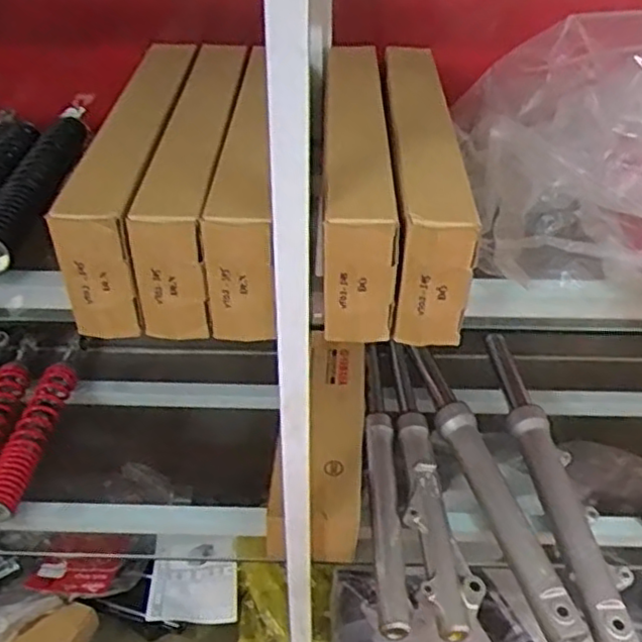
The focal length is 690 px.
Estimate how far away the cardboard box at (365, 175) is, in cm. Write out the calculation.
Edges: (362, 46), (360, 342)
Actual size ≈ 28.4 cm
Size in the image = √((362 - 360)² + (342 - 46)²) = 296 px
Distance from the camera = focal length × actual size / size in the image = 690 × 28.4 / 296 = 66.2 cm
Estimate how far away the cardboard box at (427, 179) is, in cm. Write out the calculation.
Edges: (429, 49), (439, 346)
Actual size ≈ 27.8 cm
Size in the image = √((439 - 429)² + (346 - 49)²) = 297 px
Distance from the camera = focal length × actual size / size in the image = 690 × 27.8 / 297 = 64.6 cm
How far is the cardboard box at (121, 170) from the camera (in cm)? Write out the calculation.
Edges: (154, 44), (99, 338)
Actual size ≈ 29.3 cm
Size in the image = √((154 - 99)² + (338 - 44)²) = 299 px
Distance from the camera = focal length × actual size / size in the image = 690 × 29.3 / 299 = 67.6 cm
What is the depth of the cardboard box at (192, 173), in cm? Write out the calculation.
Edges: (202, 45), (164, 338)
Actual size ≈ 28.6 cm
Size in the image = √((202 - 164)² + (338 - 45)²) = 295 px
Distance from the camera = focal length × actual size / size in the image = 690 × 28.6 / 295 = 66.9 cm
